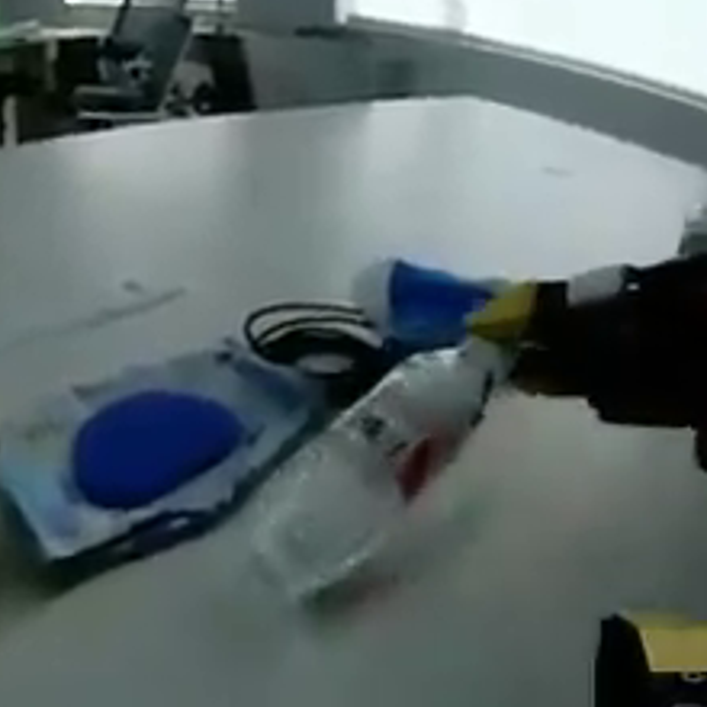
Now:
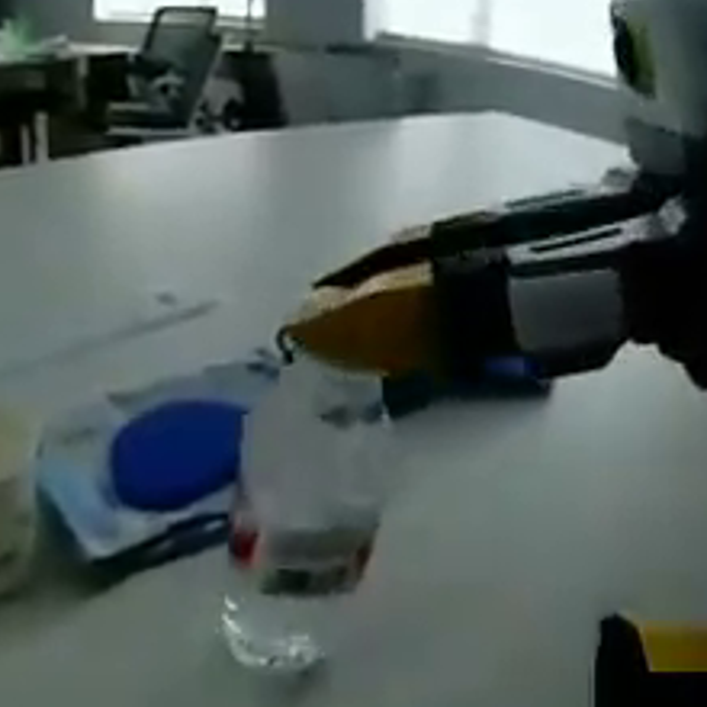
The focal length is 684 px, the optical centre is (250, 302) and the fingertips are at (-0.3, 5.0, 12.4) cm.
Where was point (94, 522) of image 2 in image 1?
[55, 520]
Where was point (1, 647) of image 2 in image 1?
out of view
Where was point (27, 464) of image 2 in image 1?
out of view
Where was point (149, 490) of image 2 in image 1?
[112, 486]
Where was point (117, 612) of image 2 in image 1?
[81, 612]
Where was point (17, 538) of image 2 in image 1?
out of view
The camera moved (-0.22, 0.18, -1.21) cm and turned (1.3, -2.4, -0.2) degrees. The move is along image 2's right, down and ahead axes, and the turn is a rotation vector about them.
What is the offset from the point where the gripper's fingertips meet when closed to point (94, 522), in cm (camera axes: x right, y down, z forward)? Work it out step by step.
Same point in image 1: (55, 520)
Lens distortion: too large to triangulate
Depth by eye: about 34.5 cm
Right of the camera: about -8.3 cm
Down from the camera: about 11.7 cm
Offset = (right, down, depth) - fingertips = (-8.3, 11.7, 34.5) - (-0.3, 5.0, 12.4) = (-8.0, 6.7, 22.1) cm
Would closing now pinch that exact spot? no
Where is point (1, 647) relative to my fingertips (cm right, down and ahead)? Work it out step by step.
Same point in image 1: out of view, so can't triangulate
Depth by eye: about 28.7 cm
Right of the camera: about -12.1 cm
Down from the camera: about 16.8 cm
Offset = (right, down, depth) - fingertips = (-12.1, 16.8, 28.7) - (-0.3, 5.0, 12.4) = (-11.8, 11.8, 16.3) cm
Would closing now pinch that exact spot? no
